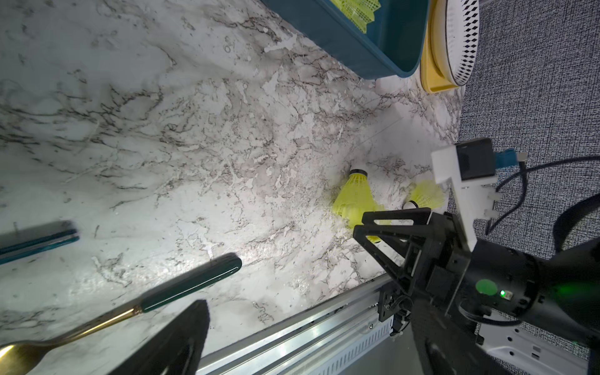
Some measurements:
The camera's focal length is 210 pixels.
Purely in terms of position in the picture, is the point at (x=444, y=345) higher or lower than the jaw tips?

lower

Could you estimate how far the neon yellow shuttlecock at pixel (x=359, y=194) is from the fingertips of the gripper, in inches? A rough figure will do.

8

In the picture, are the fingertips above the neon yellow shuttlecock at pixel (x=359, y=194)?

no

